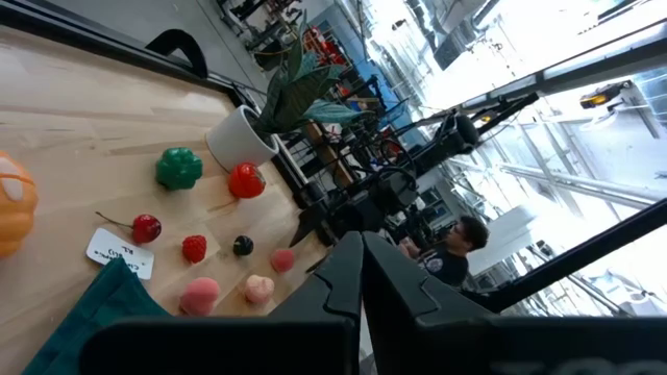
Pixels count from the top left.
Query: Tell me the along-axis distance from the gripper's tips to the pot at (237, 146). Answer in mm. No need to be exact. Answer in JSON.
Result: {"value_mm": 413}
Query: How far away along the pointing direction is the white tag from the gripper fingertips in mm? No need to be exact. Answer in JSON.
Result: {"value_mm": 133}
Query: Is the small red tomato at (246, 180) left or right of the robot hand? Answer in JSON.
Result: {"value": "left"}
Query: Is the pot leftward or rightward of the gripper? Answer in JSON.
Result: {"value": "left"}
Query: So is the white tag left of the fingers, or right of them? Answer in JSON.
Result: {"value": "left"}
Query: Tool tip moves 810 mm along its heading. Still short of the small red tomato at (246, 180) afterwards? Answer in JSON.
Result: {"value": false}
